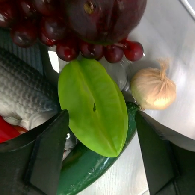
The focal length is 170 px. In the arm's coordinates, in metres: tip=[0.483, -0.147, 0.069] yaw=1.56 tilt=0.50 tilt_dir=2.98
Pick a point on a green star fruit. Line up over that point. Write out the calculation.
Green star fruit: at (92, 105)
Where the gripper would land: (103, 115)
Gap right in the picture ≈ -0.009 m
Gap up in the picture ≈ 0.011 m
Picture right, in the arm's axes = (cos(yaw), sin(yaw)) = (cos(1.56), sin(1.56)) = (0.011, 1.000)
Picture up, in the arm's axes = (-sin(yaw), cos(yaw)) = (-1.000, 0.011)
Move = gap right × picture right + gap up × picture up = -0.009 × (0.011, 1.000) + 0.011 × (-1.000, 0.011) = (-0.011, -0.009) m
New position = tip + move = (0.483, -0.147) + (-0.011, -0.009) = (0.472, -0.156) m
Length of the move = √((-0.011)² + (-0.009)²) = 0.014 m
Lined up to begin with (within 0.02 m)? 0.014 < 0.02, so yes
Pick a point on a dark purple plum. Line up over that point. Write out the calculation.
Dark purple plum: at (104, 11)
Where the gripper would land: (103, 115)
Gap right in the picture ≈ -0.003 m
Gap up in the picture ≈ 0.081 m
Picture right, in the arm's axes = (cos(yaw), sin(yaw)) = (cos(1.56), sin(1.56)) = (0.011, 1.000)
Picture up, in the arm's axes = (-sin(yaw), cos(yaw)) = (-1.000, 0.011)
Move = gap right × picture right + gap up × picture up = -0.003 × (0.011, 1.000) + 0.081 × (-1.000, 0.011) = (-0.081, -0.002) m
New position = tip + move = (0.483, -0.147) + (-0.081, -0.002) = (0.402, -0.149) m
Length of the move = √((-0.081)² + (-0.002)²) = 0.081 m
Lined up to begin with (within 0.02 m)? 0.081 ≥ 0.02, so no
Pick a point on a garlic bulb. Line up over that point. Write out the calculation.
Garlic bulb: at (152, 89)
Where the gripper would land: (103, 115)
Gap right in the picture ≈ 0.048 m
Gap up in the picture ≈ 0.020 m
Picture right, in the arm's axes = (cos(yaw), sin(yaw)) = (cos(1.56), sin(1.56)) = (0.011, 1.000)
Picture up, in the arm's axes = (-sin(yaw), cos(yaw)) = (-1.000, 0.011)
Move = gap right × picture right + gap up × picture up = 0.048 × (0.011, 1.000) + 0.020 × (-1.000, 0.011) = (-0.019, 0.048) m
New position = tip + move = (0.483, -0.147) + (-0.019, 0.048) = (0.464, -0.099) m
Length of the move = √((-0.019)² + 0.048²) = 0.052 m
Lined up to begin with (within 0.02 m)? 0.052 ≥ 0.02, so no
